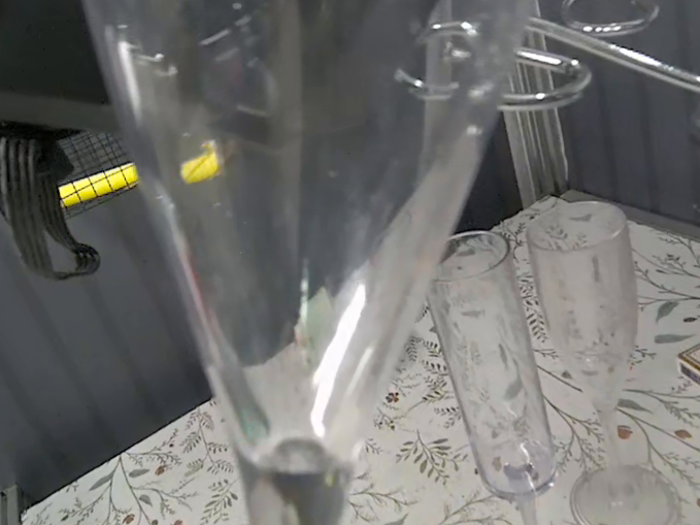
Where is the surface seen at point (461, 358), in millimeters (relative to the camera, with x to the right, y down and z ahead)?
(55, 46, 360)

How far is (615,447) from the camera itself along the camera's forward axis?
53.3 centimetres

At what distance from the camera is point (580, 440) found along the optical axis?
0.560m

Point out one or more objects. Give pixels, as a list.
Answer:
- glass [305, 81]

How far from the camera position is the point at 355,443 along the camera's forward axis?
0.275ft

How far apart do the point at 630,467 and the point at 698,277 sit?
0.240 m

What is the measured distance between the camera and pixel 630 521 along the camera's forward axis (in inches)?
19.11

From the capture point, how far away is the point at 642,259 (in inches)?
28.88

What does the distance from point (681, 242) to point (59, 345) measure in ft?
2.142

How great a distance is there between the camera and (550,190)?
0.944 meters

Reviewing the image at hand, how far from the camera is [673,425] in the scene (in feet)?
1.795

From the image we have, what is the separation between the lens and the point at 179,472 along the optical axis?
2.198 feet

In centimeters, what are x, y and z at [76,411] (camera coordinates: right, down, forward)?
(-30.3, 15.2, 74.2)
